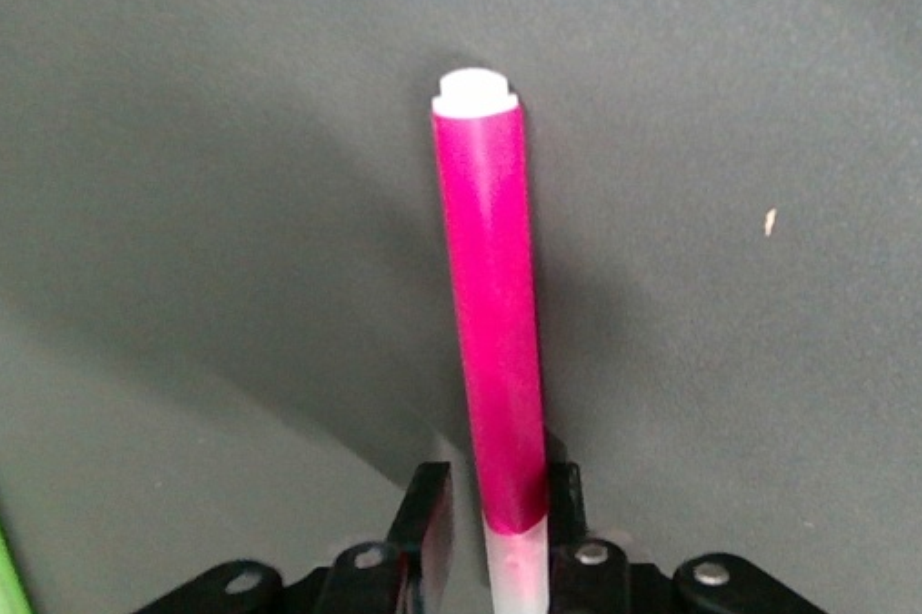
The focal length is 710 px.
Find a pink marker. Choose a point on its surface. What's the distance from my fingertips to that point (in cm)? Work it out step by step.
Where the fingertips would meet: pixel (499, 535), depth: about 16.4 cm
Pink marker: pixel (479, 138), depth: about 11.2 cm
Ahead = object depth - fingertip depth = 11.2 - 16.4 = -5.2 cm
Right of the fingertips: about 0.0 cm
Down from the fingertips: about -8.3 cm
Straight-line distance = sqrt(ahead^2 + right^2 + down^2) = sqrt((-5.2)^2 + 0.0^2 + (-8.3)^2) = 9.8 cm
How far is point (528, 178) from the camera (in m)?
0.131
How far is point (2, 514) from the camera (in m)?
0.189
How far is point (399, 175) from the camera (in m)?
0.134
